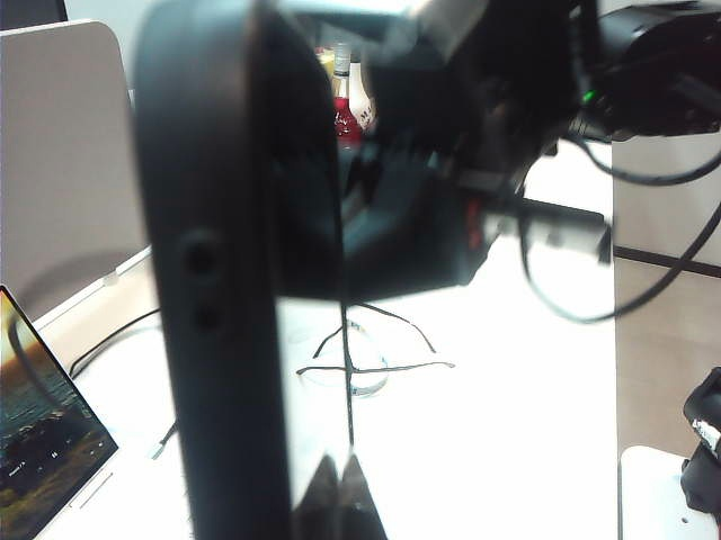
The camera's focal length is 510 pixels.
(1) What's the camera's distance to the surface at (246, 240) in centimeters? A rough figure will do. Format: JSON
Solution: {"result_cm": 7}
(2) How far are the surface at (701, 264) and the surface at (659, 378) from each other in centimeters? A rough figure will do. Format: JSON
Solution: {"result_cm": 81}
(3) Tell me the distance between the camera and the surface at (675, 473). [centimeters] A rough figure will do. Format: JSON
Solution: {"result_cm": 53}
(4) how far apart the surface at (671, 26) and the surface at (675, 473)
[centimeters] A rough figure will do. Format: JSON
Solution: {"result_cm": 46}
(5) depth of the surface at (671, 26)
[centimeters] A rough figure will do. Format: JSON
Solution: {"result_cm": 26}
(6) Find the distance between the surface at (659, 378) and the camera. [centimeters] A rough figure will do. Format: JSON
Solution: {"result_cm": 168}
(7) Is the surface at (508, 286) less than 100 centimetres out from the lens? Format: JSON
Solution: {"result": true}
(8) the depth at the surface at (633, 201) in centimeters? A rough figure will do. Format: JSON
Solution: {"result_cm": 214}
